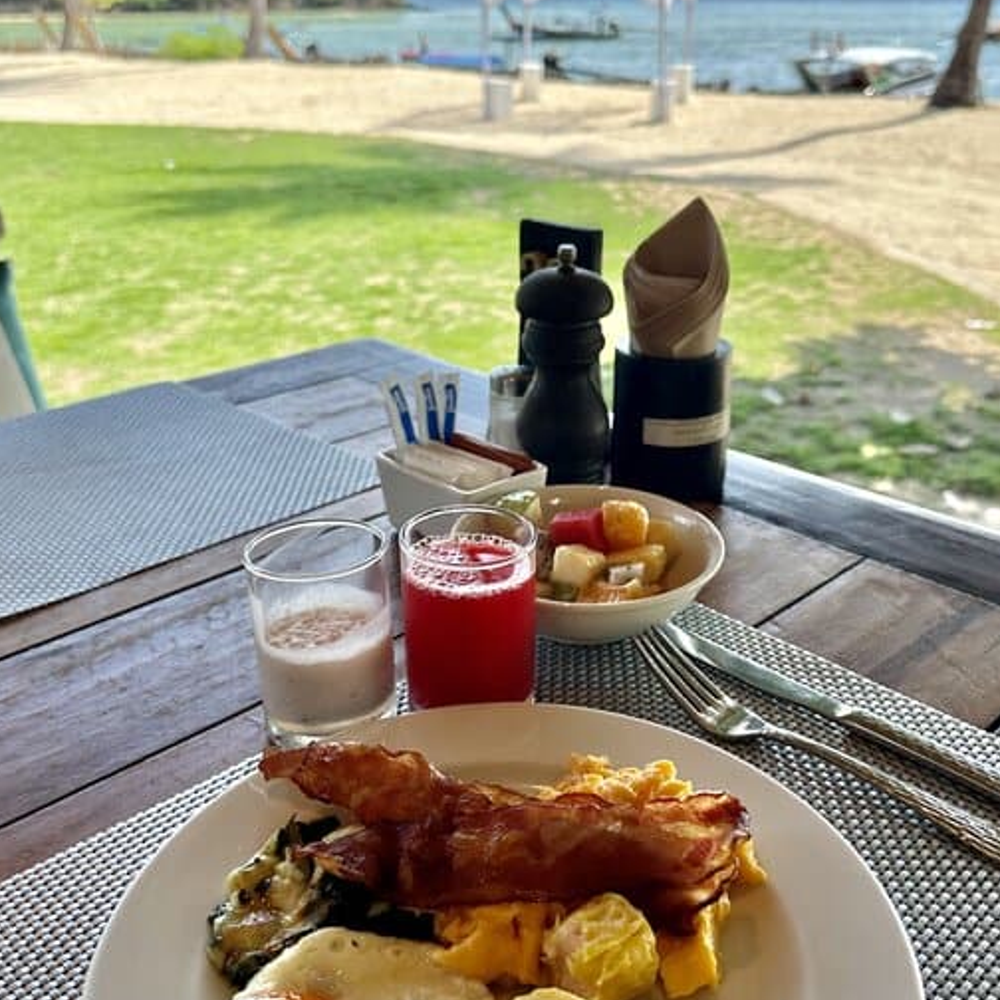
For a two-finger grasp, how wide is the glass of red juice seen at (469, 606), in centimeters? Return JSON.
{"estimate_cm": 5.4}
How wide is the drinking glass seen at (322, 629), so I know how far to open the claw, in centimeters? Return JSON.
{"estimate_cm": 5.6}
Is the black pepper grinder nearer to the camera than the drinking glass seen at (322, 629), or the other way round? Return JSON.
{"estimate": "drinking glass"}
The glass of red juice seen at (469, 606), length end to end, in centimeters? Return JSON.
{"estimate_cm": 8.2}
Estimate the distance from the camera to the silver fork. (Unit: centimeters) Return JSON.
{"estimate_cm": 56.0}
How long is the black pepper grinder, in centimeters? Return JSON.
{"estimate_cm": 13.2}
